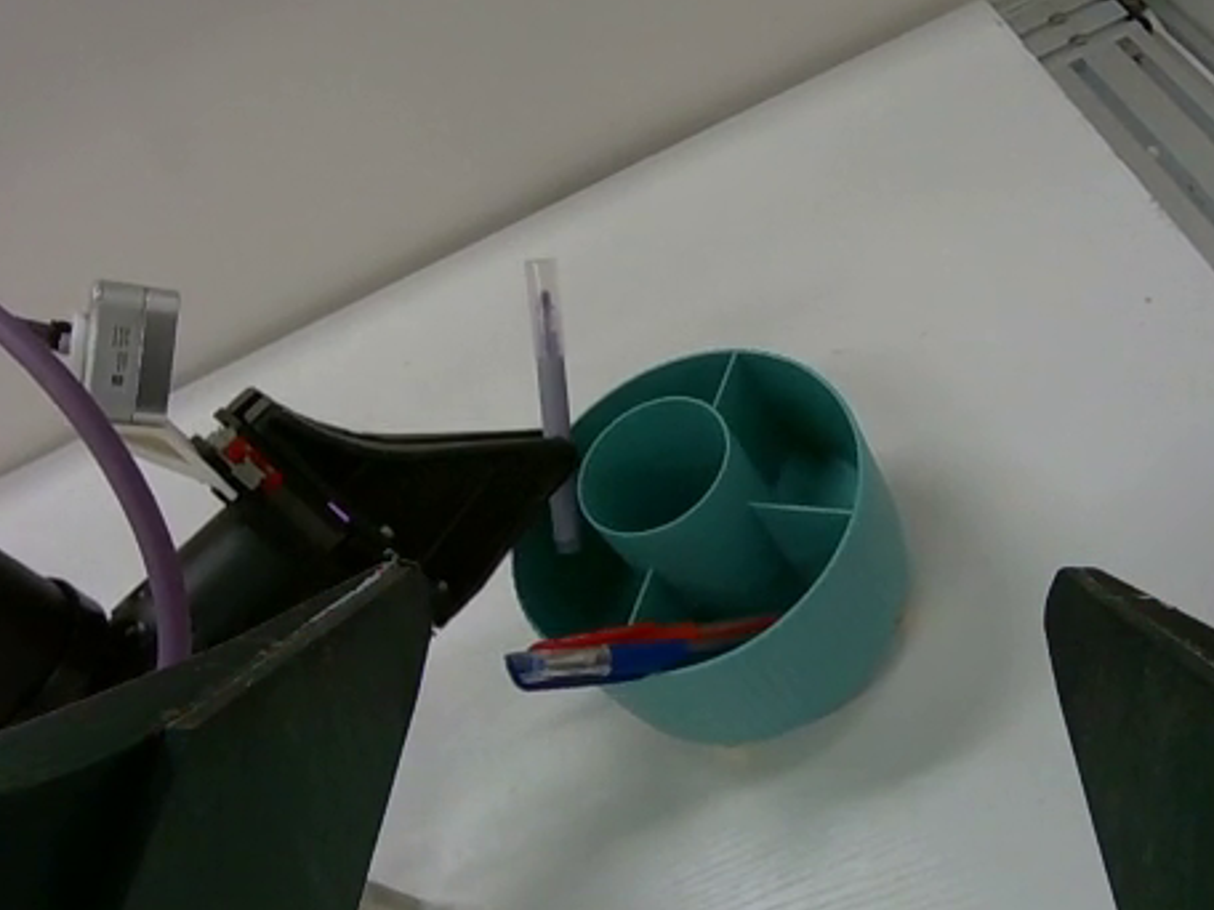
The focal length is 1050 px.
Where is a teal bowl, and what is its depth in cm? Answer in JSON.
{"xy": [730, 488], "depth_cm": 37.5}
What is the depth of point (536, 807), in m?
0.46
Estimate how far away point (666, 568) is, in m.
0.38
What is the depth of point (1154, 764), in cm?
11.1
